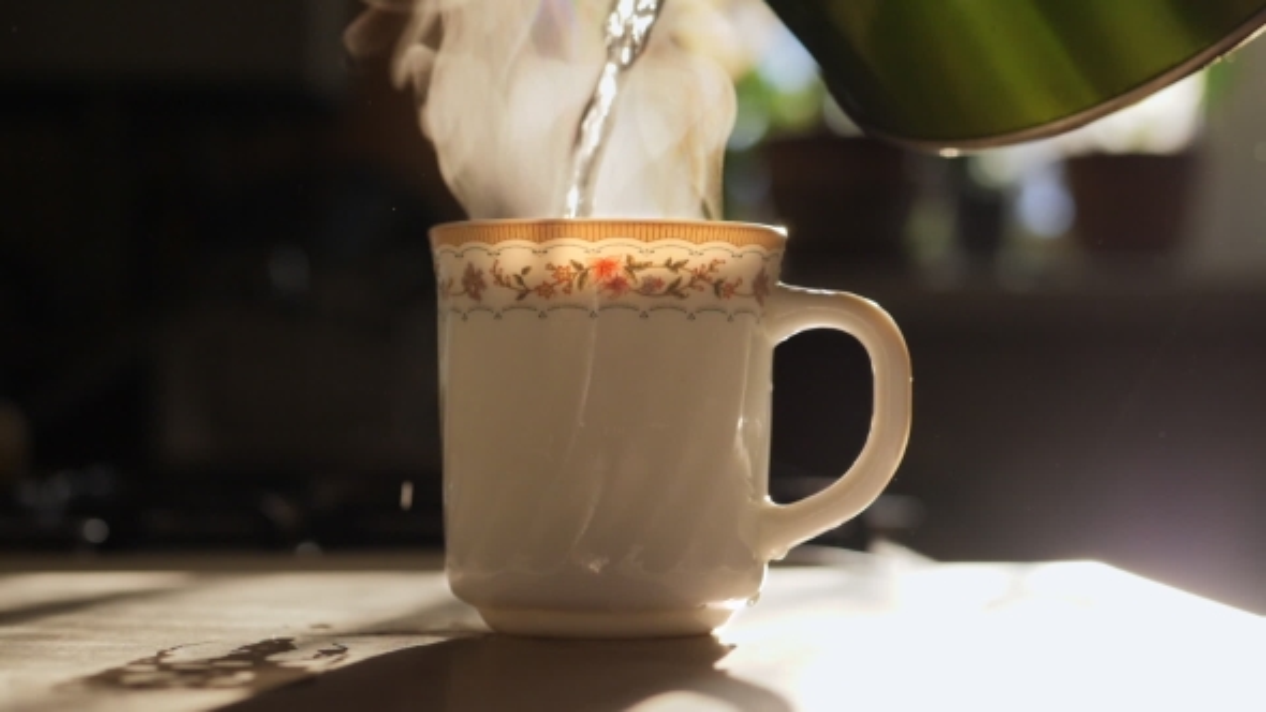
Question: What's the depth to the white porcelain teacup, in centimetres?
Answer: 47.2 centimeters

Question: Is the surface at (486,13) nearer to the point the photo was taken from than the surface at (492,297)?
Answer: No

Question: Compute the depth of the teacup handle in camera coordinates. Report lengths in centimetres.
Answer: 49.1 centimeters

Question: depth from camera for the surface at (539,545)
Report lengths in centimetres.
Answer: 47.2 centimeters

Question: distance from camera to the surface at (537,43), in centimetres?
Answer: 64.8 centimeters

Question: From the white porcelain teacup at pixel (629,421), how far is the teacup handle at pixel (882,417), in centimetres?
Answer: 5.9 centimeters

